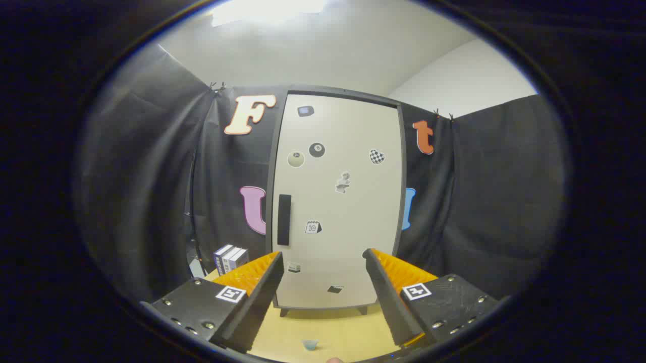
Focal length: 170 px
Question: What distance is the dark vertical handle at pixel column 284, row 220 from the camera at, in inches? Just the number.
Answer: 15.4

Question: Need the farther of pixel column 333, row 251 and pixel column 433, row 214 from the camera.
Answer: pixel column 433, row 214

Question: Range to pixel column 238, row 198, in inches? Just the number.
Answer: 31.8

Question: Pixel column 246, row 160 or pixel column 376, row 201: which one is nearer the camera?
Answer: pixel column 376, row 201

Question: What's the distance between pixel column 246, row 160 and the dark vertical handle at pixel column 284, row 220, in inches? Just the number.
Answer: 23.7

